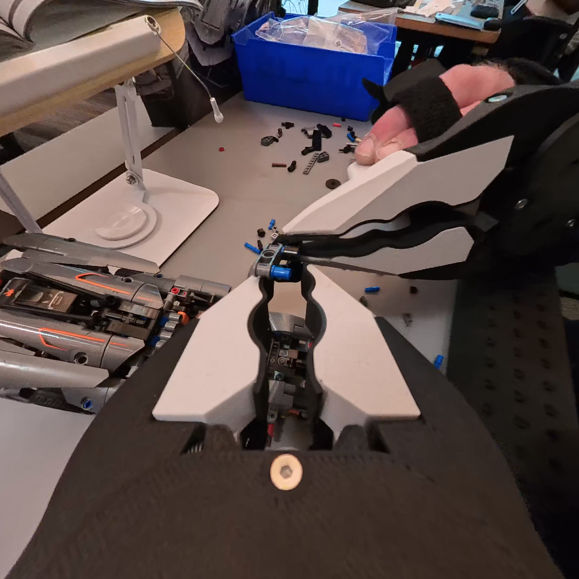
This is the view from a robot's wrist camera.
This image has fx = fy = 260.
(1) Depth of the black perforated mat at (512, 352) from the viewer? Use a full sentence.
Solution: The black perforated mat at (512, 352) lies at roughly 9.3 inches from the camera.
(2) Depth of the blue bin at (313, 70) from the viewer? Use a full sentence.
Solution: The blue bin at (313, 70) lies at roughly 18.7 inches from the camera.
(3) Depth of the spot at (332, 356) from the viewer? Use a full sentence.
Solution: The spot at (332, 356) lies at roughly 3.1 inches from the camera.
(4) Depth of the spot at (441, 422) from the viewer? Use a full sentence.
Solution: The spot at (441, 422) lies at roughly 2.4 inches from the camera.
